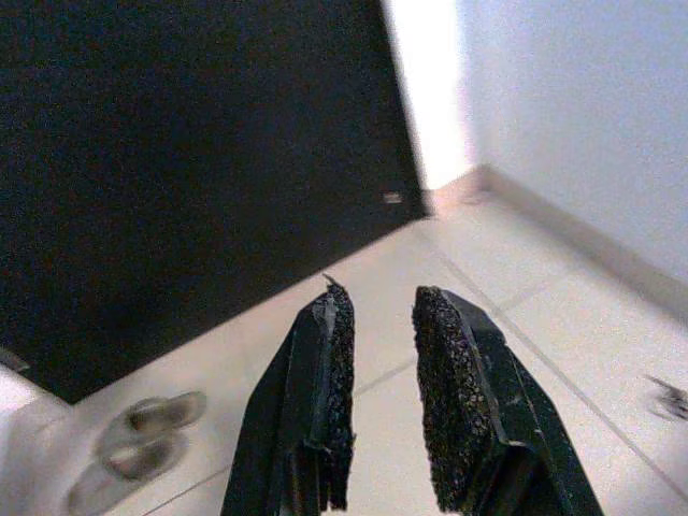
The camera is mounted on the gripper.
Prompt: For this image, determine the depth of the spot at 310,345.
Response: 3.3 inches

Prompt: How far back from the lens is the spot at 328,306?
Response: 3.8 inches

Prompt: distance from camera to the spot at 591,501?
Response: 2.6 inches

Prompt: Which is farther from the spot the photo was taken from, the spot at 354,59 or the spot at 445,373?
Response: The spot at 354,59

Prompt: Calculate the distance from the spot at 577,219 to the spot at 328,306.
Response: 41.2 inches

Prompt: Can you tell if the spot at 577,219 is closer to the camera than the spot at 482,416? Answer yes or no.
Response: No

